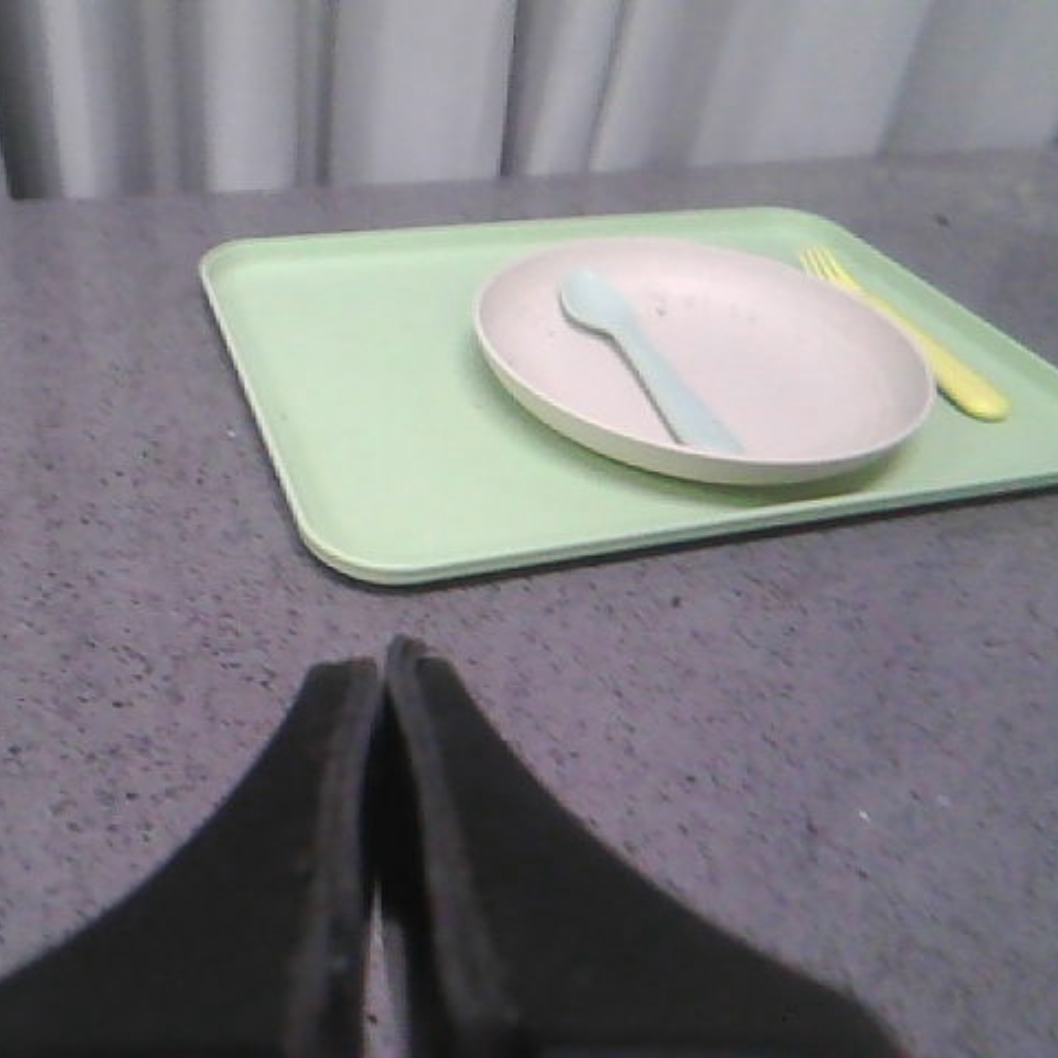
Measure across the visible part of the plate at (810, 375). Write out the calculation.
Physical span ≈ 19.4 cm
Opposite edges: (473, 312), (925, 412)
Span in the image = √((925 - 473)² + (412 - 312)²) = 463 px
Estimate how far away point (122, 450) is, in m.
0.435
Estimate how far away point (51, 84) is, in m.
0.607
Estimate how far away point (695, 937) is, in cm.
6.8
